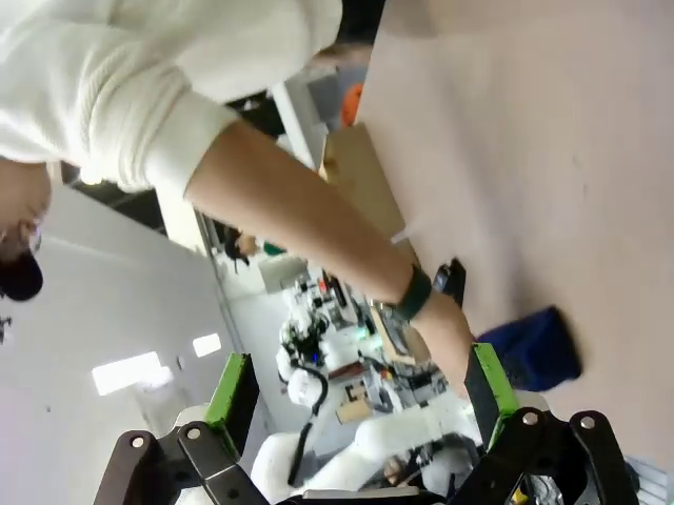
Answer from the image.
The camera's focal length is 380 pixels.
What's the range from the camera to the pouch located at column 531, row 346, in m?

0.333 metres

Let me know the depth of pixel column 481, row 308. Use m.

0.543 metres

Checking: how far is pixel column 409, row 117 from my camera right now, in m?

0.554 metres

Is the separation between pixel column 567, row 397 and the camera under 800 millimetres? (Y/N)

Y

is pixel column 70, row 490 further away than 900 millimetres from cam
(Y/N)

Y

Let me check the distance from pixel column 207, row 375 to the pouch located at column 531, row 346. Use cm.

428.3 centimetres

